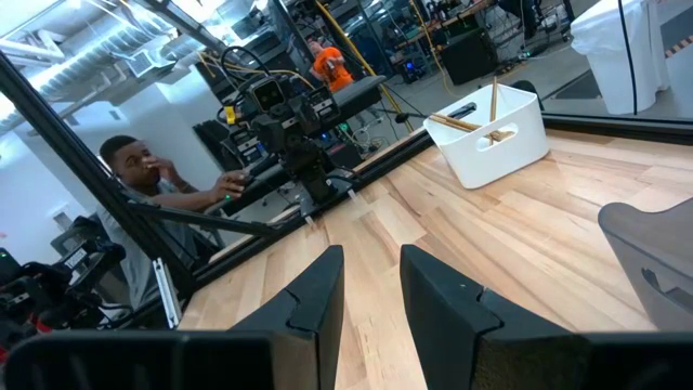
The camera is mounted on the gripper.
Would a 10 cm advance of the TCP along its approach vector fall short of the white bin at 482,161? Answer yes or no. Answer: yes
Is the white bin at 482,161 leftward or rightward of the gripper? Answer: right
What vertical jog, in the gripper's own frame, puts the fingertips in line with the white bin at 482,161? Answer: down by 6.7 cm
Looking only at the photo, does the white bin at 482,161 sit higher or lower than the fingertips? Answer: higher
